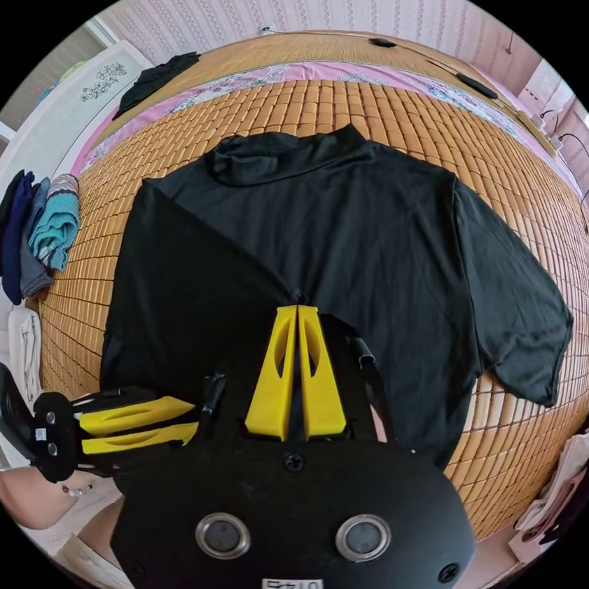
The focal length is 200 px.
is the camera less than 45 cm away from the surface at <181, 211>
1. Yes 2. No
1.

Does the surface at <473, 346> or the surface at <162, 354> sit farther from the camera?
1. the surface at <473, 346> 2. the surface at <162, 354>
2.

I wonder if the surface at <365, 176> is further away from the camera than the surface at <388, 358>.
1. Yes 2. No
1.

